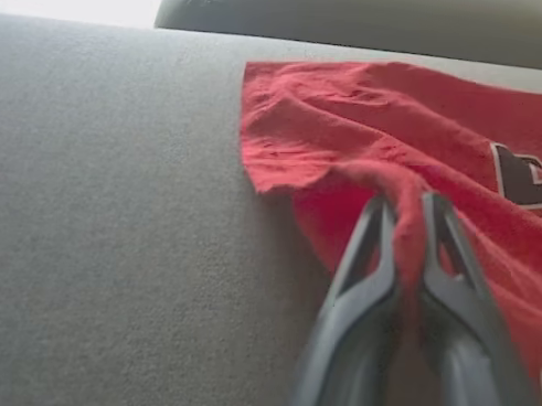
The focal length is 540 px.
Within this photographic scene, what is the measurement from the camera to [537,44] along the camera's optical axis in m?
0.61

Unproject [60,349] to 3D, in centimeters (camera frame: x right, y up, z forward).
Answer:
(-7.1, -5.0, 21.7)

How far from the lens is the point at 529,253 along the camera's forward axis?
0.702ft

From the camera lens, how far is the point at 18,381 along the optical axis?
0.21 metres

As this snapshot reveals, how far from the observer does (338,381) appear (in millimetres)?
71

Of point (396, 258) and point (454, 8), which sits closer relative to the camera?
point (396, 258)

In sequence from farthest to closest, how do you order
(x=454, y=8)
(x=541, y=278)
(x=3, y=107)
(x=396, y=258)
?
(x=454, y=8)
(x=3, y=107)
(x=541, y=278)
(x=396, y=258)

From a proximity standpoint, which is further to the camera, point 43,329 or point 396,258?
point 43,329

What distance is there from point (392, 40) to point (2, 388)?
50.7 centimetres

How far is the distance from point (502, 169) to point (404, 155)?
0.193 feet

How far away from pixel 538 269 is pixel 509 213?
0.03m

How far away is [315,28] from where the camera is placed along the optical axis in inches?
23.12

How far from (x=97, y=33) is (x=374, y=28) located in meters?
0.31

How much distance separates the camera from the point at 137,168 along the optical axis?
28.7 centimetres

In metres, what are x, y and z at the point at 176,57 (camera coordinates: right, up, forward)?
(-0.064, 0.099, 0.381)

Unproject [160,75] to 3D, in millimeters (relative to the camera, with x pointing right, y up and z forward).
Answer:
(-69, 81, 358)

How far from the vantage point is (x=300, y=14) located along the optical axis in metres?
0.58

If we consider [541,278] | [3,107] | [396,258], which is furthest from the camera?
[3,107]

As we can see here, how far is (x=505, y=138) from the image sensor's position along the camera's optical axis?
0.987ft

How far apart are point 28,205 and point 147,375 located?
0.10 m

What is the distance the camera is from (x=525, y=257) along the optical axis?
8.41 inches

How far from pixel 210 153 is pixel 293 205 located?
6.2 centimetres
